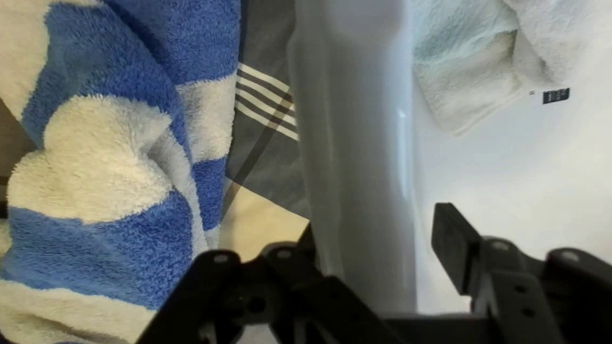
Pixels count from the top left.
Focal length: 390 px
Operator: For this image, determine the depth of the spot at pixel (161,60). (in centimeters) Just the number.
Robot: 26.6
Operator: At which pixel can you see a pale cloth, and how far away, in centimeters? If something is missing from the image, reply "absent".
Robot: (466,62), 31.9 centimetres
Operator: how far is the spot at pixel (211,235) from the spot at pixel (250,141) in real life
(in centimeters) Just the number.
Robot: 9.5
